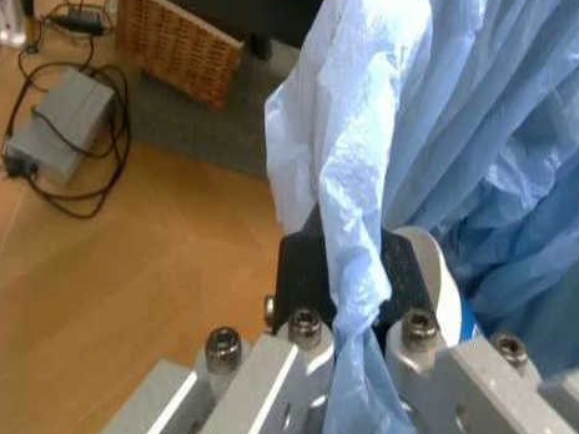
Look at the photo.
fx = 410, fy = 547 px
1. Along the viewing direction, how far away is the surface at <46, 5>?
1) 241.7 centimetres 2) 86.9 centimetres 3) 171.8 centimetres 4) 122.2 centimetres
4
2. Depth estimate for the surface at <4, 267>, please.
1) 175.4 centimetres 2) 19.5 centimetres 3) 84.3 centimetres 4) 40.5 centimetres
3
3. I'd like to know the distance between the surface at <231, 256> and the surface at <104, 255>.
1) 17.2 centimetres 2) 82.4 centimetres 3) 29.0 centimetres 4) 48.9 centimetres
3
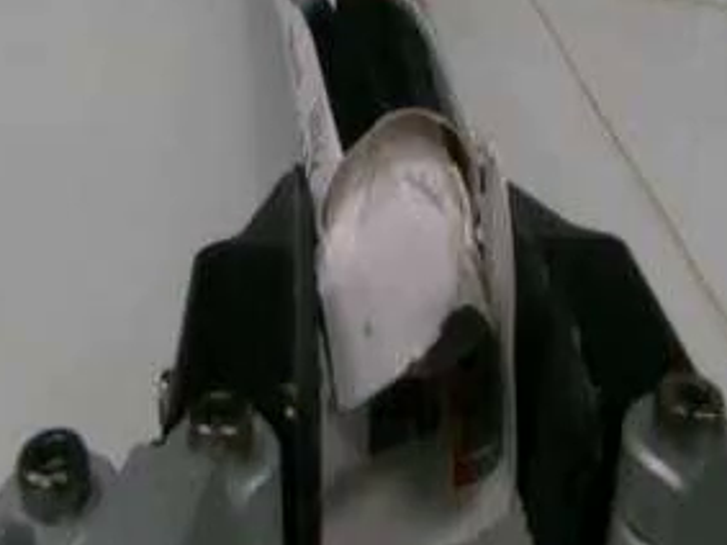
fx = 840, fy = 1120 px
4. Along the viewing direction, how far away is the surface at <502, 134>?
1) 113.6 centimetres 2) 29.3 centimetres 3) 14.9 centimetres 4) 57.7 centimetres
3
5. Depth estimate for the surface at <178, 124>, please.
1) 5.9 centimetres 2) 15.2 centimetres 3) 24.3 centimetres 4) 9.4 centimetres
2
6. I'd like to know the distance between the surface at <178, 124> and the surface at <140, 386>.
1) 4.9 centimetres 2) 2.6 centimetres
1
